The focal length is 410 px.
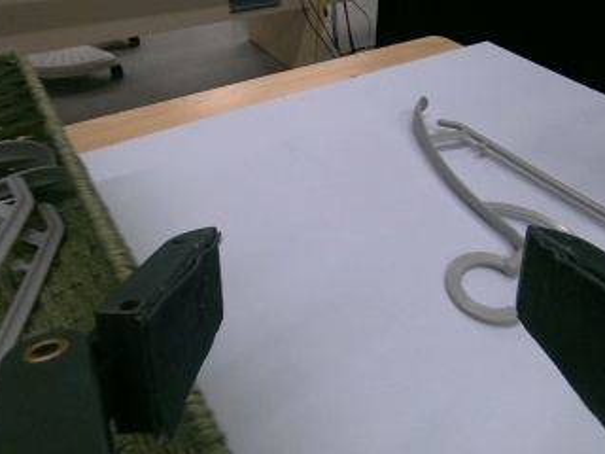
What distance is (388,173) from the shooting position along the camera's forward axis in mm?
397

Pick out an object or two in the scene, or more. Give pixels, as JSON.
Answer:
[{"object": "hanger", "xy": [484, 209]}]

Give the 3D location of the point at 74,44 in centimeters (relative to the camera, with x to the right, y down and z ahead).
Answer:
(-67.2, -54.0, 124.1)

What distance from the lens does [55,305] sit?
0.27 m

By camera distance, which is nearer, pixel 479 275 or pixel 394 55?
pixel 479 275

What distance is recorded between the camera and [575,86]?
556 mm

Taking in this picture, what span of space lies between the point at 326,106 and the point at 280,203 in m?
0.18

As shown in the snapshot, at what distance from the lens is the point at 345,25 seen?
181.6 cm

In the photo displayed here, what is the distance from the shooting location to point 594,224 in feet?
1.16

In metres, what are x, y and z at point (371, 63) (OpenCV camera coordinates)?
(0.105, -0.248, 0.613)

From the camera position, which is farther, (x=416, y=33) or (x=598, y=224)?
(x=416, y=33)

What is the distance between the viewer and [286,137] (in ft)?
1.43

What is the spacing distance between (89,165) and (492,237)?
369mm

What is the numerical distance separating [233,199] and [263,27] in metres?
1.83

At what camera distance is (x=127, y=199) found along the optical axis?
35.9cm

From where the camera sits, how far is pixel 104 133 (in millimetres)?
456

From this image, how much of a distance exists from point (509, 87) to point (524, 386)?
0.44 metres

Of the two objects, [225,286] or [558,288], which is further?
[225,286]
